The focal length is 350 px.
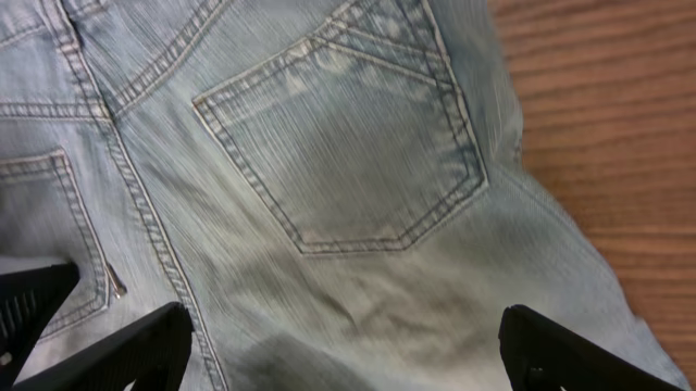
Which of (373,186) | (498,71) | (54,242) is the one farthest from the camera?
(54,242)

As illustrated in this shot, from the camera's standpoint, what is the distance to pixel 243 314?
0.231 metres

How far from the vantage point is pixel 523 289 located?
205 millimetres

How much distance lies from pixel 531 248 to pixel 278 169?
15.0 cm

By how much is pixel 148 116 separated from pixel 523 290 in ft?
0.796

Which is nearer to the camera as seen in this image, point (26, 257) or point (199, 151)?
point (199, 151)

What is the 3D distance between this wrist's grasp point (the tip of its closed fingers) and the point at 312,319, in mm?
140

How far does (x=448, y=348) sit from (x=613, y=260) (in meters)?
0.107

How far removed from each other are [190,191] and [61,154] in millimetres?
88

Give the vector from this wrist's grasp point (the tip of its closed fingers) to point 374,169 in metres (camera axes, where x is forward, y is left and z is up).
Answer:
(0.105, -0.017, 0.048)

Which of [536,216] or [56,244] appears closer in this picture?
[536,216]

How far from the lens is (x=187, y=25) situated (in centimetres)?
18.9

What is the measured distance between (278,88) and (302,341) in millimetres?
160

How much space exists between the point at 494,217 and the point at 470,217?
1.3 centimetres

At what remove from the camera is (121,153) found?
21.5cm

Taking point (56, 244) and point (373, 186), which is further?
point (56, 244)

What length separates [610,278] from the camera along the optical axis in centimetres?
19.7

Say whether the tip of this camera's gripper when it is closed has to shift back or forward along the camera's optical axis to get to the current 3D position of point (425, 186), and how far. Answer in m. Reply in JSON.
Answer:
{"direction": "forward", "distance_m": 0.102}

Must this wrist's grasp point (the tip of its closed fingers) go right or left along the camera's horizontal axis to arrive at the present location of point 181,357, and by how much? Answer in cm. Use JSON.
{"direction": "left", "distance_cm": 4.2}

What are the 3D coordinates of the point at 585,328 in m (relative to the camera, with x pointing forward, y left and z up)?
(0.205, -0.141, -0.079)

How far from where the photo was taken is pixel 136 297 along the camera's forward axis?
9.48 inches

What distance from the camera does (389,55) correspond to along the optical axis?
181mm

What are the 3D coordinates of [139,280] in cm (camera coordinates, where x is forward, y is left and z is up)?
(23.7, 13.9, -5.9)

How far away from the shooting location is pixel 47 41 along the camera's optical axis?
0.202 meters

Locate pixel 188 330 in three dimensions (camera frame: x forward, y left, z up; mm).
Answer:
(99, 44, -39)

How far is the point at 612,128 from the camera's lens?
0.582ft

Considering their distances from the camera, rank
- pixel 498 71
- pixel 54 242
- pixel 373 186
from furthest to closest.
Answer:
pixel 54 242, pixel 373 186, pixel 498 71
